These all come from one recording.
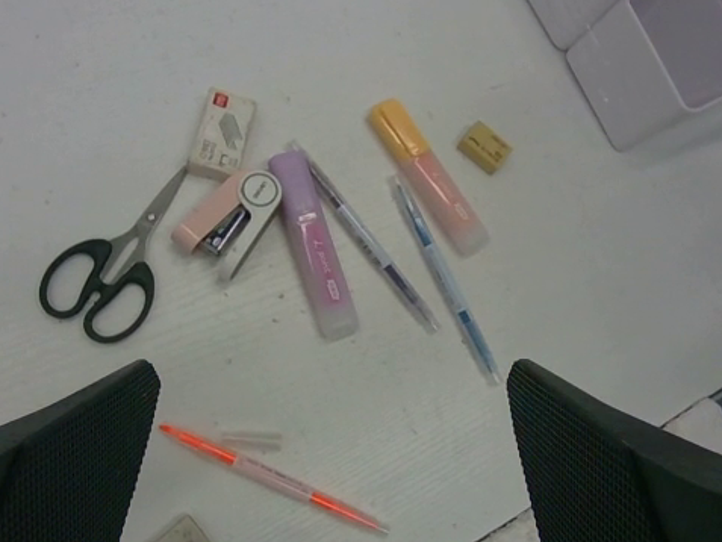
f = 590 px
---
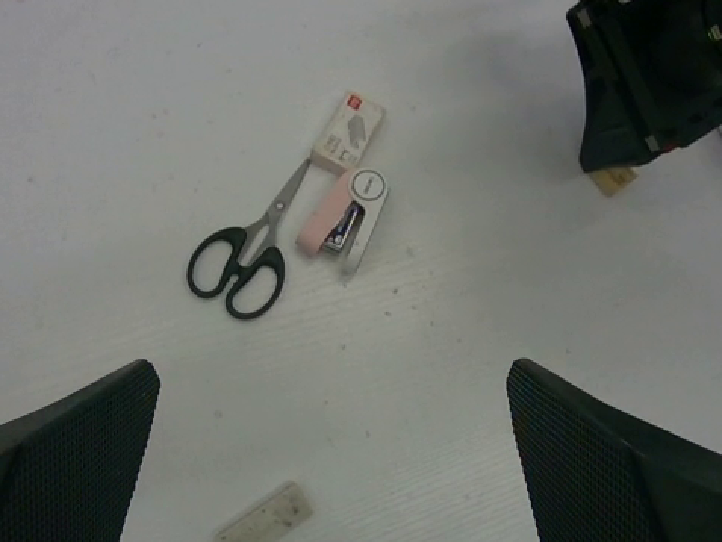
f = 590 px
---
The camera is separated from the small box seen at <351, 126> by 39 centimeters.
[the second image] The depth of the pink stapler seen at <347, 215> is 37 centimeters.
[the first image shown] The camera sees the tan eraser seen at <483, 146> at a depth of 41 centimeters.
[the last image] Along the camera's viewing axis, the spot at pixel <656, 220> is 43 centimeters out.
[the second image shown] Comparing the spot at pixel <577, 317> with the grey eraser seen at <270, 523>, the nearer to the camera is the grey eraser seen at <270, 523>.
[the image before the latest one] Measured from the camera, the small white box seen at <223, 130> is 36 centimeters away.
